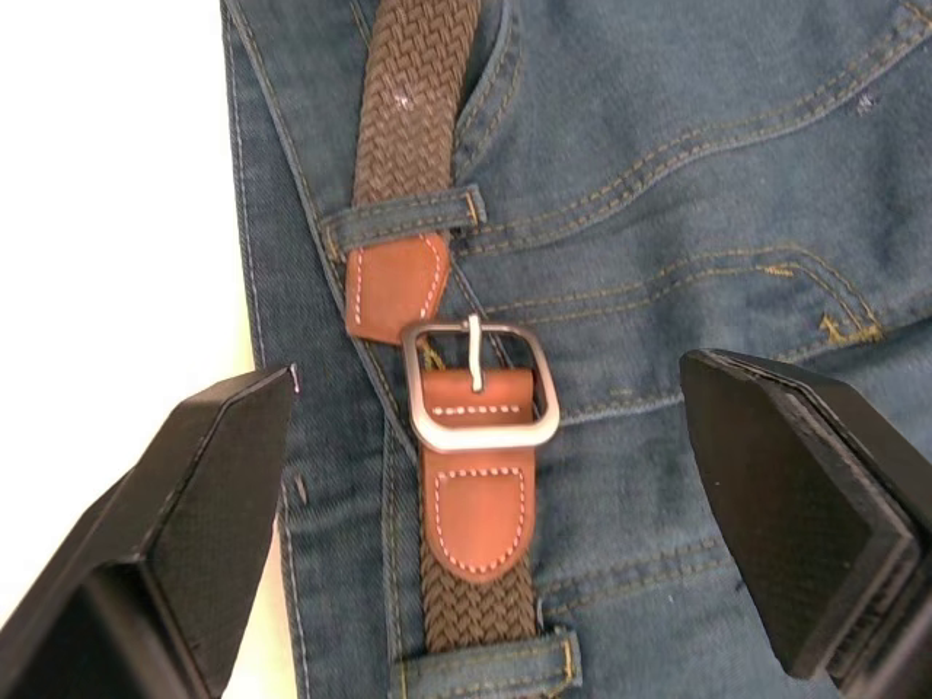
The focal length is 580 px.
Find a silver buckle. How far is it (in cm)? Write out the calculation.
Position in the image: (444, 440)
Edges: (409, 393), (551, 374)
Apparent size = sqrt((551 - 409)^2 + (393 - 374)^2) = 143 px
Real size: about 3.7 cm
Depth = focal length * real size / apparent size = 580 * 3.7 / 143 = 15.0 cm
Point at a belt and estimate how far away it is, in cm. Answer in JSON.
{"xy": [476, 430], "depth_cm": 14.1}
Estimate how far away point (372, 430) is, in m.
0.162
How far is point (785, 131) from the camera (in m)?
0.198
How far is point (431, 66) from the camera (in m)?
0.174
